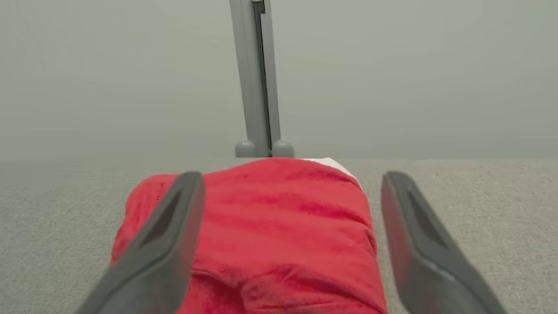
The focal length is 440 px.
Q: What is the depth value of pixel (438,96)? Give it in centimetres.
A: 72.0 cm
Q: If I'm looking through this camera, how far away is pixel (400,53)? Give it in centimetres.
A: 69.8 cm
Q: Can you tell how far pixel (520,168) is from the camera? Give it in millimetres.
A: 416 mm
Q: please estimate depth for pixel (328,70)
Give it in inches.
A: 28.8 in
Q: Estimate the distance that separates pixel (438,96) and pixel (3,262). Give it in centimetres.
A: 63.7 cm
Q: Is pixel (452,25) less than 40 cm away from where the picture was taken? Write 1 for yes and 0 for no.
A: 0
